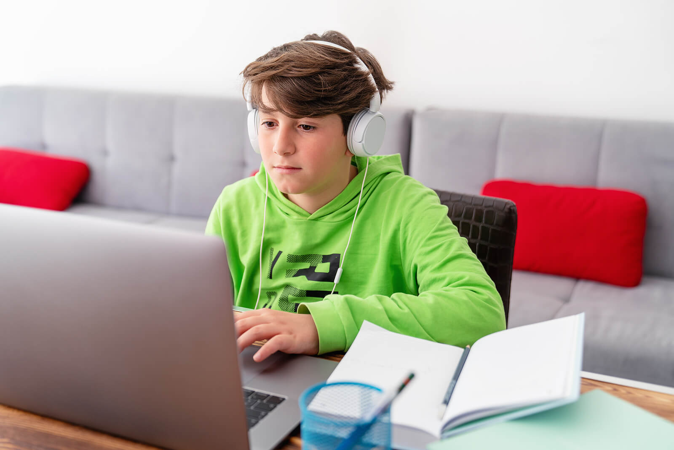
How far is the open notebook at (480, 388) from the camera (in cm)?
65.4
